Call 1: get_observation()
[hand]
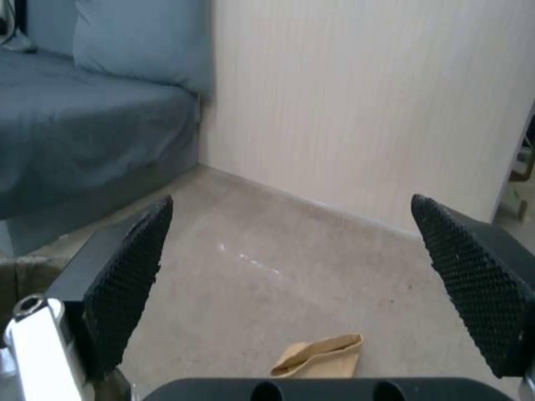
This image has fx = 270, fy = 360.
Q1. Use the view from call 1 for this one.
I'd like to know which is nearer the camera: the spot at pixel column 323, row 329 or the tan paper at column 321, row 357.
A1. Going with the tan paper at column 321, row 357.

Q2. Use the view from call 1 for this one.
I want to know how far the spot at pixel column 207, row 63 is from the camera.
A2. Maybe 1138 millimeters.

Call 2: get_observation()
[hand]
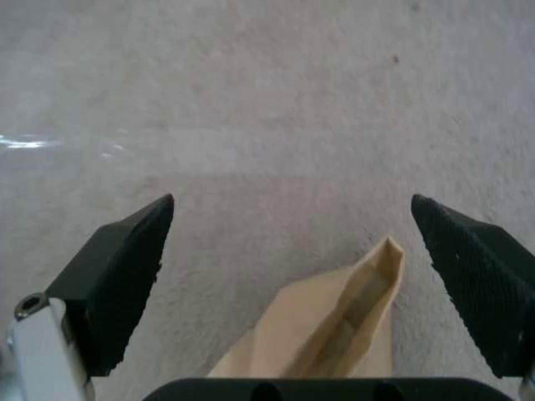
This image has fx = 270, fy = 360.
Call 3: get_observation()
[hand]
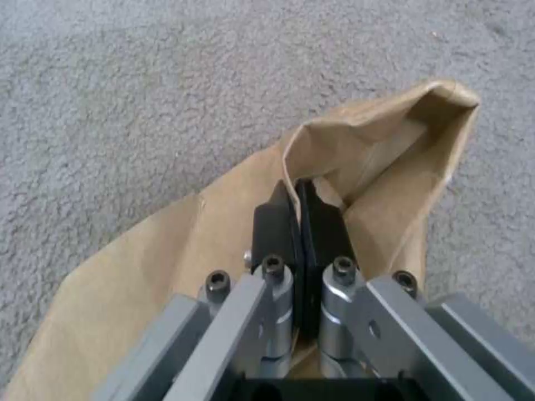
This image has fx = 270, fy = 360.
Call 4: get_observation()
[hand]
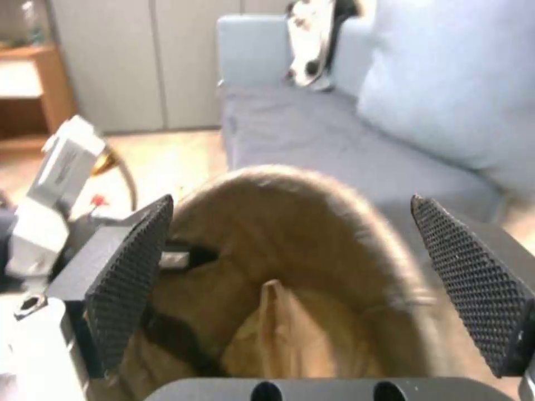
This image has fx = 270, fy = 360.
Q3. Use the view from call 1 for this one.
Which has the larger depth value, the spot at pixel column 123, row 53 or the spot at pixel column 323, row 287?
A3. the spot at pixel column 123, row 53

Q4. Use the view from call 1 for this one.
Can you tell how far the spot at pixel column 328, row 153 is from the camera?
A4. Roughly 1096 millimeters from the viewpoint.

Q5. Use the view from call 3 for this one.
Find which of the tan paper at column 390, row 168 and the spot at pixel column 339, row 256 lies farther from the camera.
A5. The tan paper at column 390, row 168 lies farther out.

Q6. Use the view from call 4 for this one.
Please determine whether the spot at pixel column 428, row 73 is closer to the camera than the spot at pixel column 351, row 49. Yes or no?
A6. yes

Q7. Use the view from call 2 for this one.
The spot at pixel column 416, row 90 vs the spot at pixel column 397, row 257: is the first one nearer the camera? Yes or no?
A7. no

